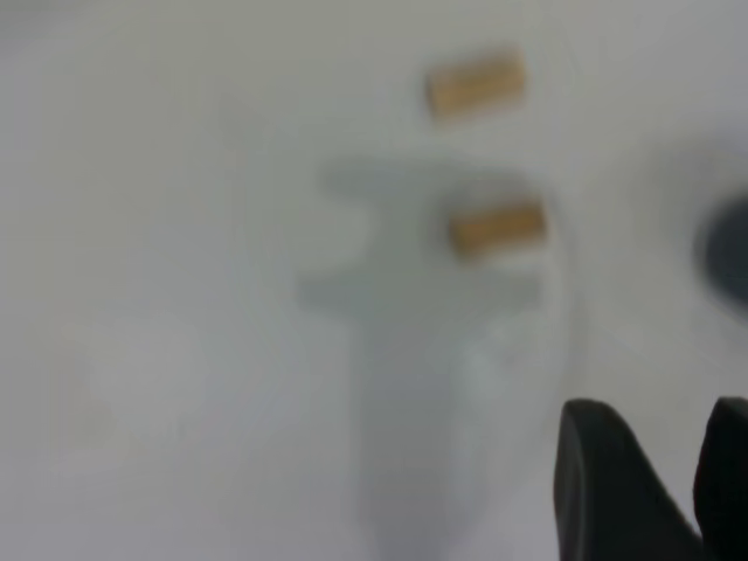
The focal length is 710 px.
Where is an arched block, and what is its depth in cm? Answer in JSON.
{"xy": [496, 227], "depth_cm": 47.2}
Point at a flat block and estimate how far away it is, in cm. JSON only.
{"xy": [475, 84], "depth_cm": 48.2}
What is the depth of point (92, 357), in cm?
53.2
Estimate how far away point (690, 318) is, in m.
0.493
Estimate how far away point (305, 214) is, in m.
0.512
